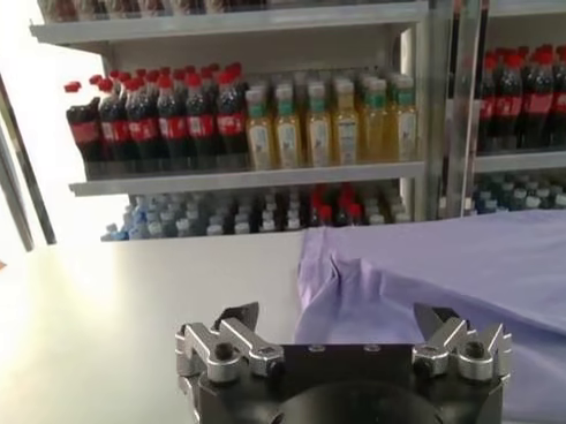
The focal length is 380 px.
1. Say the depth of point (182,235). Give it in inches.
40.8 in, roughly.
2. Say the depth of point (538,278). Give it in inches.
12.3 in, roughly.
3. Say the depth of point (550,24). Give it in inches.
43.8 in, roughly.
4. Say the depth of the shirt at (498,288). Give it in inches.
12.0 in, roughly.
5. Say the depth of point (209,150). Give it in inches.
38.0 in, roughly.
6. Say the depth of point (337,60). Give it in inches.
47.2 in, roughly.
